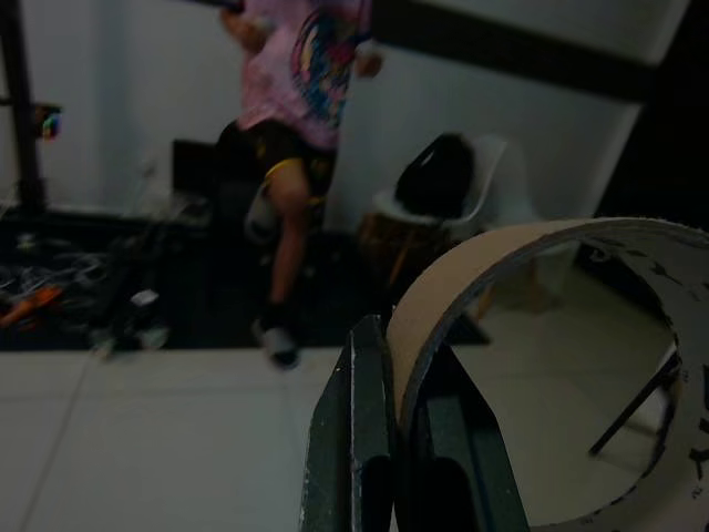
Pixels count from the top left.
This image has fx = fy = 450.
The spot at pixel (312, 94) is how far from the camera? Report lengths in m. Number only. 1.328
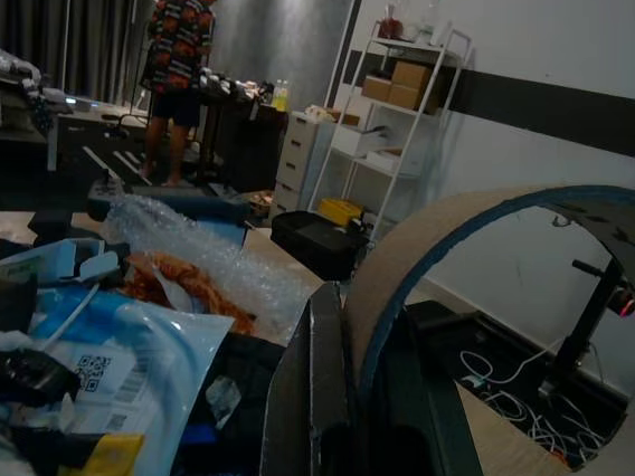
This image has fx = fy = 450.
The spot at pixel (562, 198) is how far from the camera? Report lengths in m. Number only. 0.074
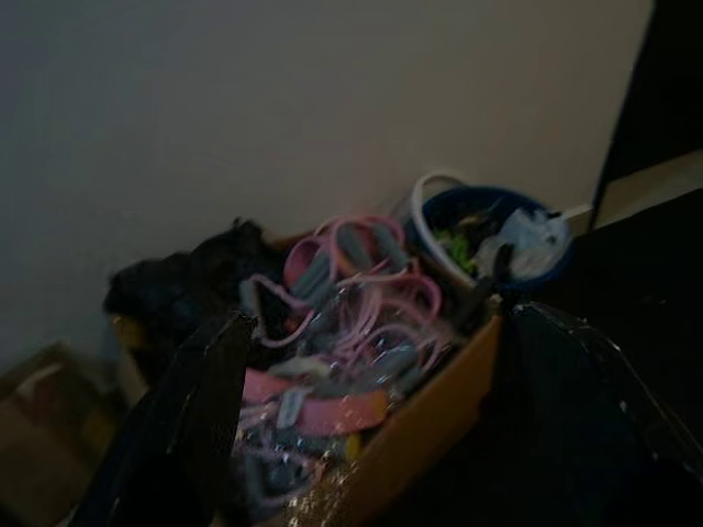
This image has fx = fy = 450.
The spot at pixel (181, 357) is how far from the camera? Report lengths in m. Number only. 0.083
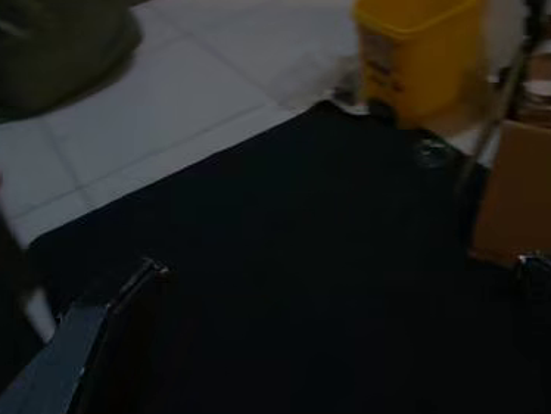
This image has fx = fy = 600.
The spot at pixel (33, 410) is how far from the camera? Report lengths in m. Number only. 0.073
